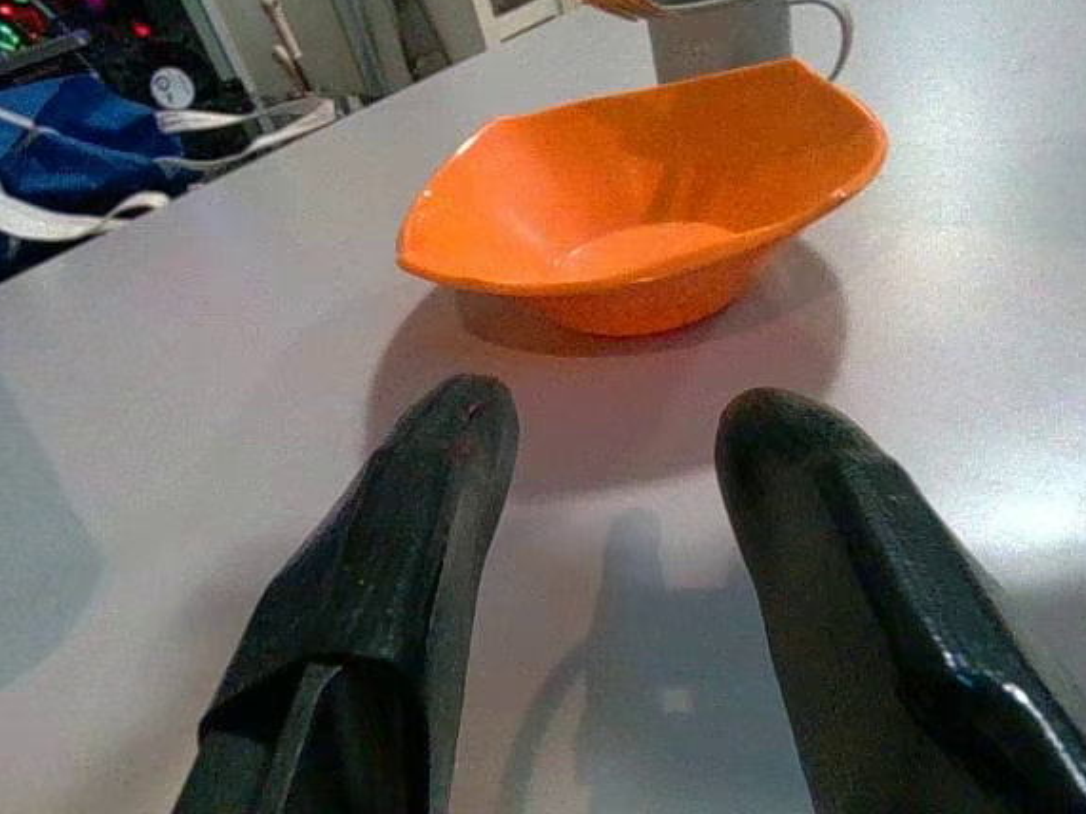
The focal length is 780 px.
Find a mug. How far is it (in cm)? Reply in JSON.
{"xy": [736, 16], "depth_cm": 40.1}
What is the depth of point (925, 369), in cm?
24.7
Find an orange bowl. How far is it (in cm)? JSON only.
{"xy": [643, 189], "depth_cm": 37.2}
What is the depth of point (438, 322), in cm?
35.3
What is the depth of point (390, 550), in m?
0.065
